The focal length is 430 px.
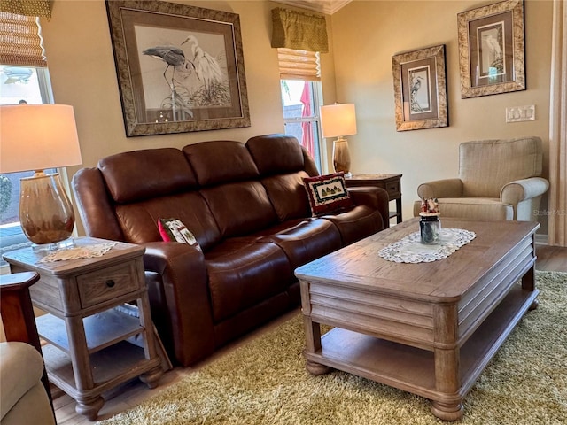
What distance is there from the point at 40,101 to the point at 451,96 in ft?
11.0

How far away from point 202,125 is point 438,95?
2.21 meters

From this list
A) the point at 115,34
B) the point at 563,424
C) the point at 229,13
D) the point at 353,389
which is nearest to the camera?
the point at 563,424

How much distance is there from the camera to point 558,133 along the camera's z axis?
335 centimetres

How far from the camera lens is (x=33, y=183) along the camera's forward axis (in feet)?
6.43

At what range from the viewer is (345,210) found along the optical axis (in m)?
3.35

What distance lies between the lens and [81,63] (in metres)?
2.76

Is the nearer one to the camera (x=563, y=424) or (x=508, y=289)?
(x=563, y=424)

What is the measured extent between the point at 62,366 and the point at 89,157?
1.37 metres

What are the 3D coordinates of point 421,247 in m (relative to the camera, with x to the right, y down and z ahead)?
(0.65, 0.17, 2.04)

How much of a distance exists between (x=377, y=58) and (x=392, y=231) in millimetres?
2615

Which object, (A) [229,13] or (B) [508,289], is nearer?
(B) [508,289]

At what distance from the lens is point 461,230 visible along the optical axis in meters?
2.28

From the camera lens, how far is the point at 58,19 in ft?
8.68

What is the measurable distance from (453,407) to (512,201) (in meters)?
2.00

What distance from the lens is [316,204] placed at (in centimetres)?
337

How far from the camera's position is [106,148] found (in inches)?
115

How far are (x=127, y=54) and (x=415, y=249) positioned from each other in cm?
233

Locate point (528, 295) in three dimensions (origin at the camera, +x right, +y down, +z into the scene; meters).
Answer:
(1.30, 0.44, 2.29)

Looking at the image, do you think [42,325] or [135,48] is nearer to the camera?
[42,325]

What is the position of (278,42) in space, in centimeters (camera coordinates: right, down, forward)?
(-5, -158, 401)

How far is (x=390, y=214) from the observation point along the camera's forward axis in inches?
162

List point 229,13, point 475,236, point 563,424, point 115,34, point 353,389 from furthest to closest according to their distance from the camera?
1. point 229,13
2. point 115,34
3. point 475,236
4. point 353,389
5. point 563,424
